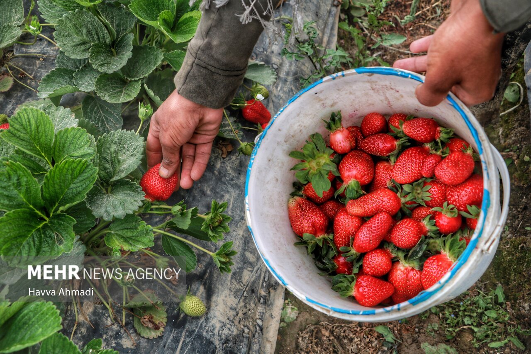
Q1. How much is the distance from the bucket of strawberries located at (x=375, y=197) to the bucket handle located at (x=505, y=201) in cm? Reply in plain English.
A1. Looks like 14.3 centimeters.

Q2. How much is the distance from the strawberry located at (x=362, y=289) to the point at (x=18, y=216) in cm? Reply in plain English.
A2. Looks like 33.8 centimeters.

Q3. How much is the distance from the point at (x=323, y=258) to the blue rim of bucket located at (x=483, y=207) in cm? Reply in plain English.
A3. Looks like 20.6 centimeters.

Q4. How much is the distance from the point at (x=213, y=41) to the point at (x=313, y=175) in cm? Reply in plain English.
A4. Looks like 18.6 centimeters.

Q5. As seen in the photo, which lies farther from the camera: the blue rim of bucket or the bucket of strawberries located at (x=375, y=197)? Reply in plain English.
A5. Probably the bucket of strawberries.

